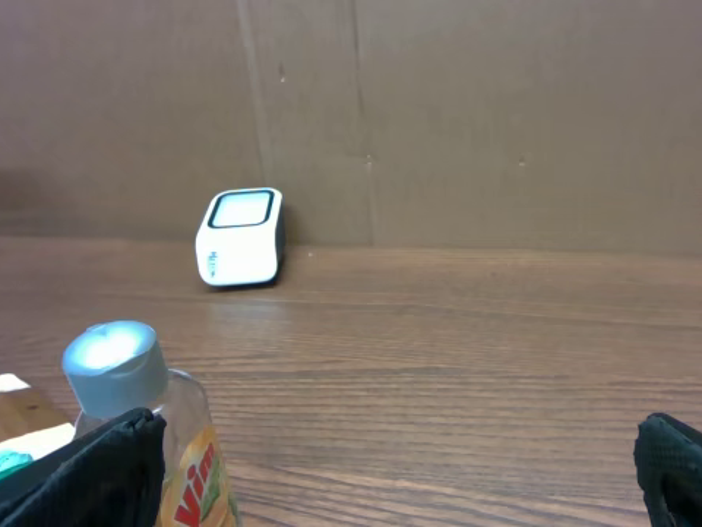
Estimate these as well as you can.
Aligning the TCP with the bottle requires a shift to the left.
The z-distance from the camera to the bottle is 7 inches.
